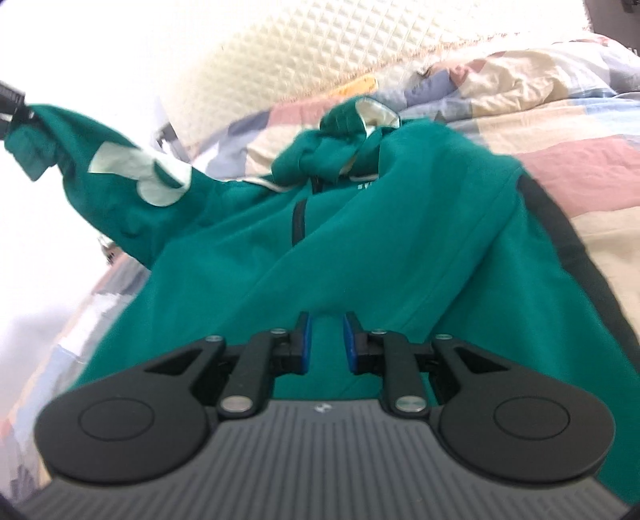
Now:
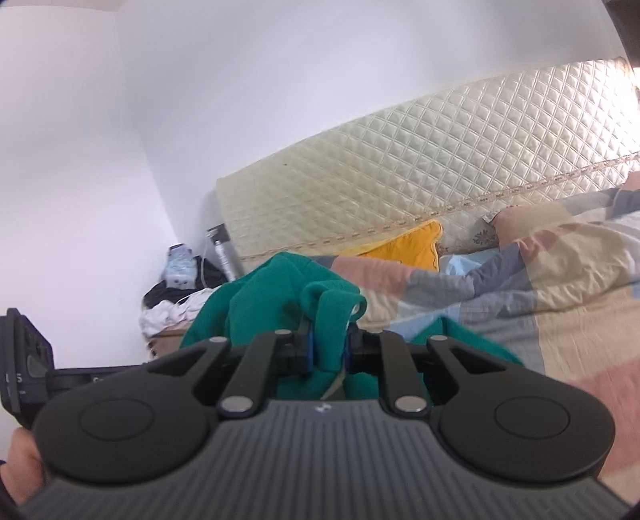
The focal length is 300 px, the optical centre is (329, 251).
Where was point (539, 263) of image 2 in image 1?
[470, 81]
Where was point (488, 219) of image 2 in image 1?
[422, 71]
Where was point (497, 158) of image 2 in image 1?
[425, 18]
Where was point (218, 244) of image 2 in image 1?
[164, 143]
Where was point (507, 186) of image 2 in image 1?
[439, 42]
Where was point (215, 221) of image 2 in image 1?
[160, 122]
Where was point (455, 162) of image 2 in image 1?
[384, 23]
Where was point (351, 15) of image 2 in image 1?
out of view
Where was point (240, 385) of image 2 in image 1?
on the gripper
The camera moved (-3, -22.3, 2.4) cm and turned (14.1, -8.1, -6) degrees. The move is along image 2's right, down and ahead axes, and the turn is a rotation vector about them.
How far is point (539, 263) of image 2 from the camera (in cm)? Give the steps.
In image 1: (470, 81)
Lens distortion: too large to triangulate
Estimated depth ≈ 51.2 cm
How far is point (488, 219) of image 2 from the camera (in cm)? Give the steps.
In image 1: (422, 71)
Lens distortion: too large to triangulate
Estimated depth ≈ 81.6 cm
